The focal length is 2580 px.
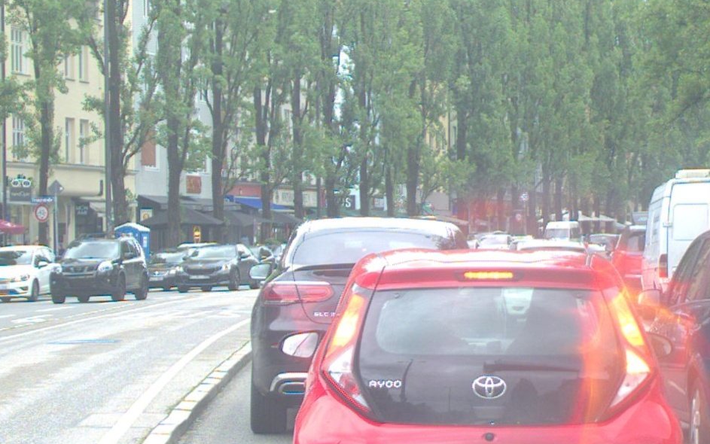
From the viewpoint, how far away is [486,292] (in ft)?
34.5

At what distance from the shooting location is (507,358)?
34.0ft

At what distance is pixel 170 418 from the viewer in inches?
781

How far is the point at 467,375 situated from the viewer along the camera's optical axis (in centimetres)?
1031

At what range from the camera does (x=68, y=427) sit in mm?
18993

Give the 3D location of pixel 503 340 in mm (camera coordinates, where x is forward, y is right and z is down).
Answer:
(10262, 590, 468)

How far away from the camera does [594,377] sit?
1035cm

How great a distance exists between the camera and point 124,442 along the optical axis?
57.1 feet

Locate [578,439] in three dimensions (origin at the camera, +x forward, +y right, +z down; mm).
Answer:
(10241, 892, 863)

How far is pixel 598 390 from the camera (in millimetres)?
10251

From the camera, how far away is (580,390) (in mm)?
10223
